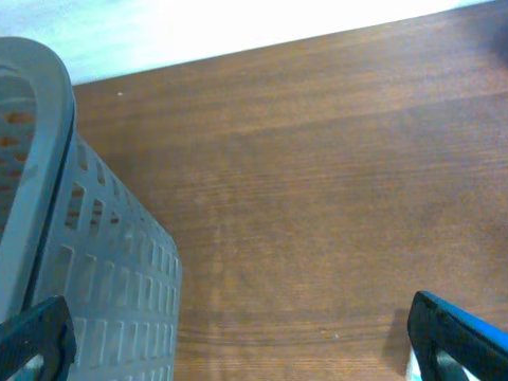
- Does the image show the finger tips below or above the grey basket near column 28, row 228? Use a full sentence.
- In the image, the finger tips are below the grey basket near column 28, row 228.
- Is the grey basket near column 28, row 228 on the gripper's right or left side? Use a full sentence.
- Relative to my fingers, the grey basket is on my left.
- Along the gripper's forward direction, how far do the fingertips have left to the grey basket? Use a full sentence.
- Looking down the gripper's axis, the fingertips are behind the grey basket by 50 millimetres.
